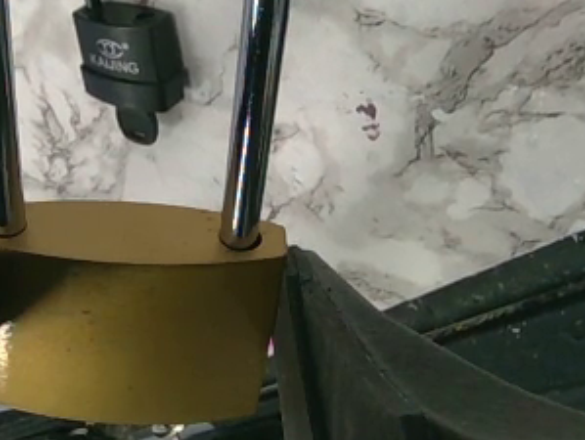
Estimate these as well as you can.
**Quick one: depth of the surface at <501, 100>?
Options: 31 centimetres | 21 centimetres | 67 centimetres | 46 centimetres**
31 centimetres

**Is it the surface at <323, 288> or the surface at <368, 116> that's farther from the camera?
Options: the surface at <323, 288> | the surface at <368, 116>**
the surface at <368, 116>

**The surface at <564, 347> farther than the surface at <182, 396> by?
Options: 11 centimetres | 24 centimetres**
24 centimetres

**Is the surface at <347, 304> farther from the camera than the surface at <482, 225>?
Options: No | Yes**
No

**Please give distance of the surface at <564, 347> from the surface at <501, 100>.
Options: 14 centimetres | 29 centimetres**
14 centimetres

